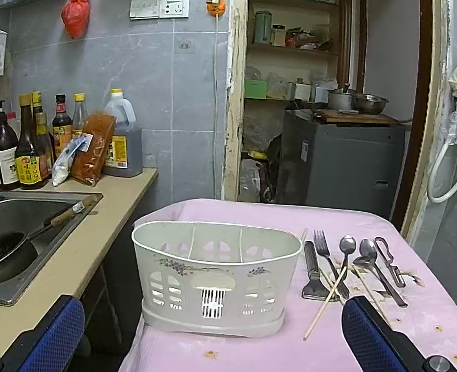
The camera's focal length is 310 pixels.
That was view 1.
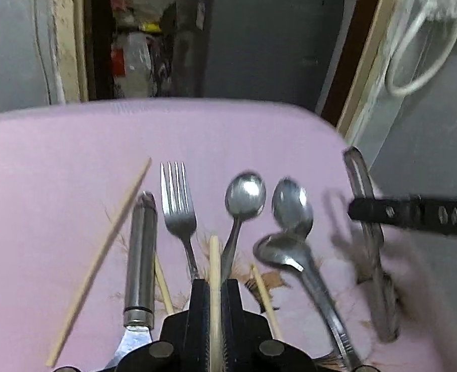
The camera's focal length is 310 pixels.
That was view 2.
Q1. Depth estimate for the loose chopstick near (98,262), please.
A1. The range from the camera to the loose chopstick near (98,262) is 7.9 inches.

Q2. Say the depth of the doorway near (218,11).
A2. The doorway near (218,11) is at a depth of 32.9 inches.

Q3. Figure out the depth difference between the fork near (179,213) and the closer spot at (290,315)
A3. Seen from the camera, the fork near (179,213) lies further off than the spot at (290,315) by about 2.1 inches.

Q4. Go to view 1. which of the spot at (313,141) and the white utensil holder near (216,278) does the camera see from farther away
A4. For the spot at (313,141) versus the white utensil holder near (216,278), the deeper object is the spot at (313,141).

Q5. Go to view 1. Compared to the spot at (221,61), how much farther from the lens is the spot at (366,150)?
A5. Along the optical axis, the spot at (366,150) is offset behind the spot at (221,61) by 18.4 inches.

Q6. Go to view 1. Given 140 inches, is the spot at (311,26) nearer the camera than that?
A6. yes

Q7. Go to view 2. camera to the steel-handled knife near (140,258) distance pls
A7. The camera's distance to the steel-handled knife near (140,258) comes out to 8.2 inches.

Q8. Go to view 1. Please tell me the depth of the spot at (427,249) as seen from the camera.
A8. The range from the camera to the spot at (427,249) is 41.2 inches.

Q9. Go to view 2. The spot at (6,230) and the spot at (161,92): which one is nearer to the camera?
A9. Of the spot at (6,230) and the spot at (161,92), nearest the camera position is the spot at (6,230).

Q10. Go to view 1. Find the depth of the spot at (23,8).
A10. The camera's distance to the spot at (23,8) comes out to 29.3 inches.

